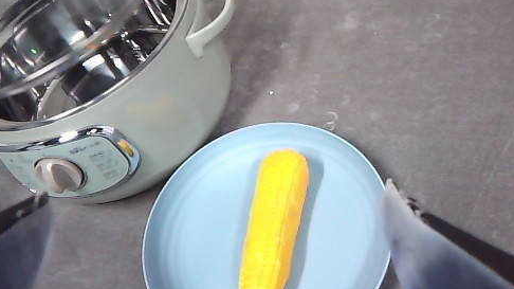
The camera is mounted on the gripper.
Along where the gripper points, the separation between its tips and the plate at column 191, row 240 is 8.8 in.
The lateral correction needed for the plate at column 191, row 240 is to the left.
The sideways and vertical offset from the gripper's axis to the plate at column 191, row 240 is 1.0 in left and 7.0 in down.
